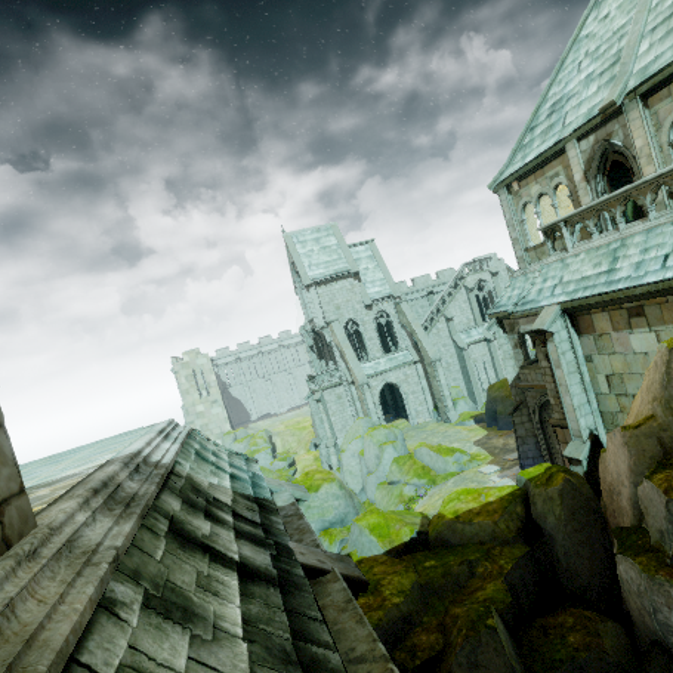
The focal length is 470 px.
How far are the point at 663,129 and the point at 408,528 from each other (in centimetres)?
1369

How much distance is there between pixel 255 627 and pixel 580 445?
14391 mm

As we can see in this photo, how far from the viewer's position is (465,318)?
48.5 m

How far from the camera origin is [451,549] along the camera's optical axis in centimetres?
1189

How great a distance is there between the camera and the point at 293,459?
2091 inches

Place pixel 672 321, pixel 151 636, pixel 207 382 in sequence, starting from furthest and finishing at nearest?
1. pixel 207 382
2. pixel 672 321
3. pixel 151 636

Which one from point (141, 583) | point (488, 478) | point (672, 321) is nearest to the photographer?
point (141, 583)

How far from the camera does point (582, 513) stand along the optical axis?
432 inches

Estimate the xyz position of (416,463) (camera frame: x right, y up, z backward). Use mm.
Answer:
(5288, -8401, -30686)

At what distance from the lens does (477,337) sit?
47297mm

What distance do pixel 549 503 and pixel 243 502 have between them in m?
8.22

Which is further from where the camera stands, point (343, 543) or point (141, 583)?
point (343, 543)

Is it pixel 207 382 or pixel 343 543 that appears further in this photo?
pixel 207 382

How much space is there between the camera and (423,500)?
26147mm

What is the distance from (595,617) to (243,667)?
34.0ft

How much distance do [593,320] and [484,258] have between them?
3703cm

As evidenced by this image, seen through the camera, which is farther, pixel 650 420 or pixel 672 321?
pixel 672 321

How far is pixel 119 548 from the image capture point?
290cm

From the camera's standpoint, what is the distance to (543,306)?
607 inches

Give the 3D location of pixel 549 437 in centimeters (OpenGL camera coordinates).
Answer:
(991, -470, -2155)

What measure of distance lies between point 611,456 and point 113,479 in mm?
10723

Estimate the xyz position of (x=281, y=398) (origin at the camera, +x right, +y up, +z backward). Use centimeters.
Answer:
(-897, -1044, -7853)

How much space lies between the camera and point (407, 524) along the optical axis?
12679 mm
